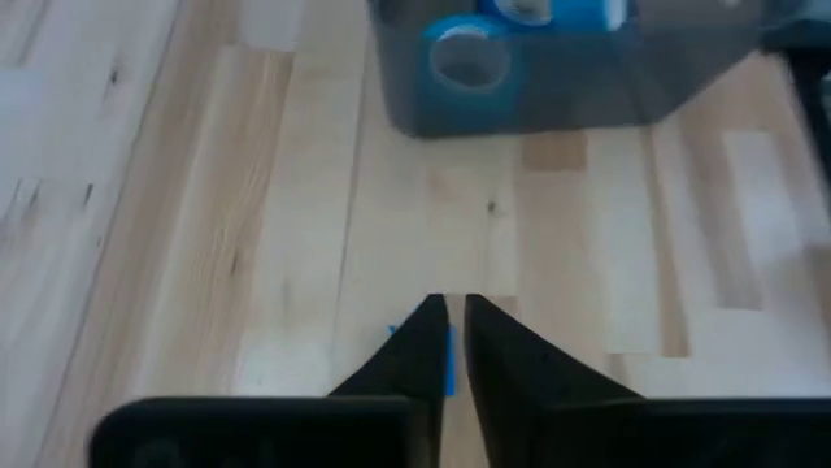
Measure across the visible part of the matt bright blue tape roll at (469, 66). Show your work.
Actual size ≈ 4.6 cm
Opposite edges: (420, 73), (518, 73)
Size in pixels = 518 − 420 = 98 px
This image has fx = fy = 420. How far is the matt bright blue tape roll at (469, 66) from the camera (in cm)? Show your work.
Distance from the camera = focal length × actual size / size in pixels = 420 × 4.6 / 98 = 19.7 cm
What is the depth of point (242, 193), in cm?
22.5
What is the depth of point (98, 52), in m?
0.25
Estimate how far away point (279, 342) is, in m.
0.20
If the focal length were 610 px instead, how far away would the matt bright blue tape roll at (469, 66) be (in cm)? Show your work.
Distance from the camera = focal length × actual size / size in pixels = 610 × 4.6 / 98 = 28.6 cm
